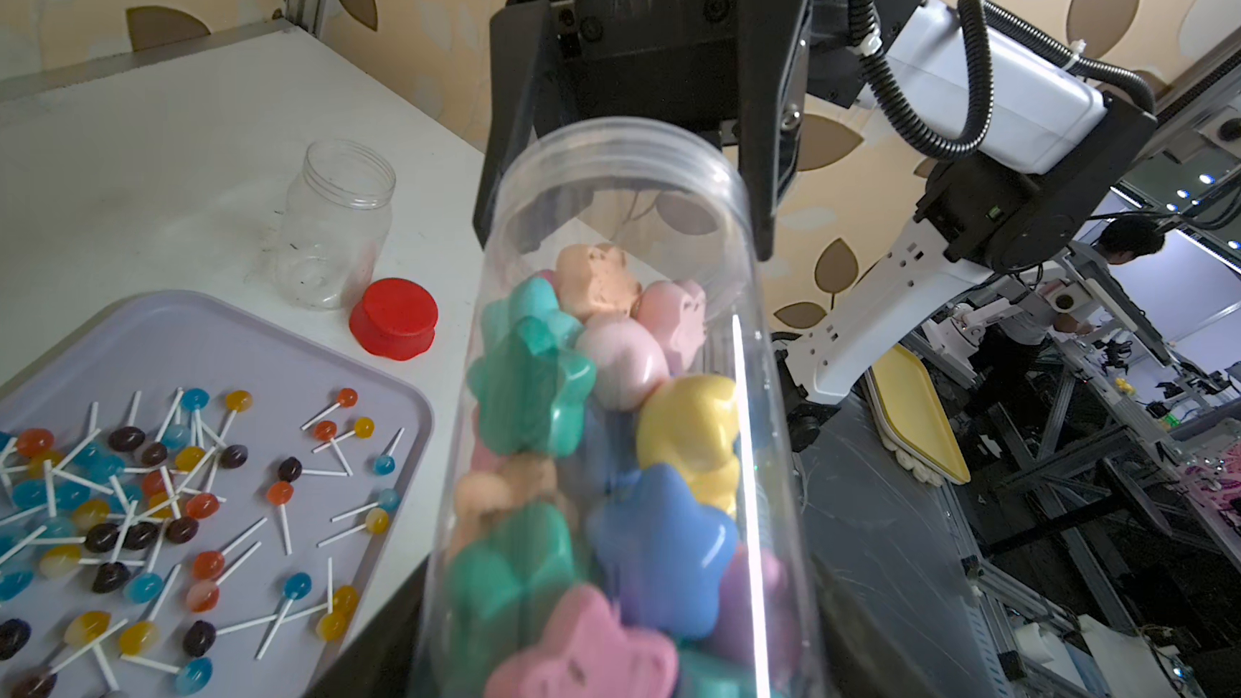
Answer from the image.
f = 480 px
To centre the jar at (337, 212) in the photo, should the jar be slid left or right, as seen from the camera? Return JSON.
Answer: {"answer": "right"}
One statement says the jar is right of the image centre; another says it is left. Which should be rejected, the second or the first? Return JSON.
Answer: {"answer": "the first"}
